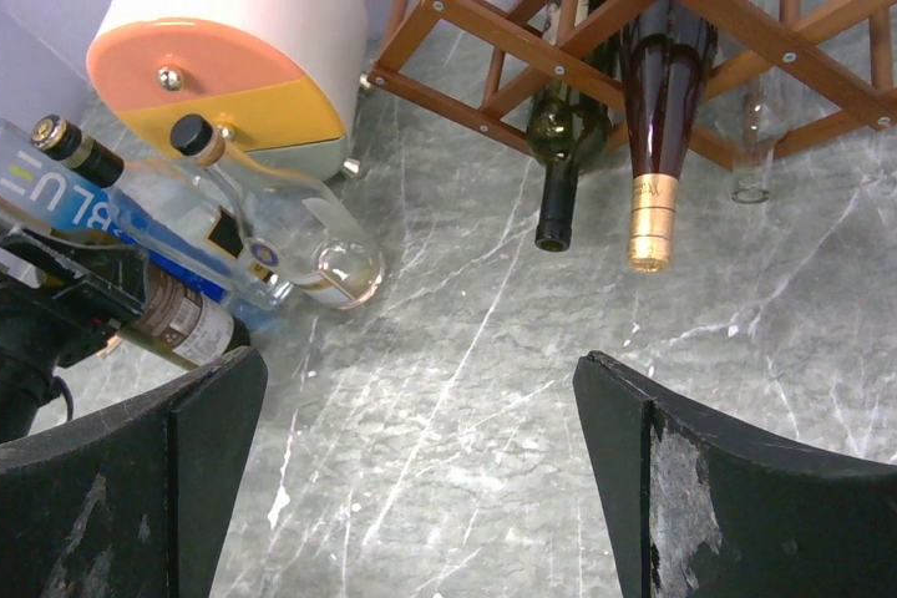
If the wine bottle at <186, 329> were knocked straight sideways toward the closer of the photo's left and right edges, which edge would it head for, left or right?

left

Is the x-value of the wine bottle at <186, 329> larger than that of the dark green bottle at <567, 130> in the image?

no

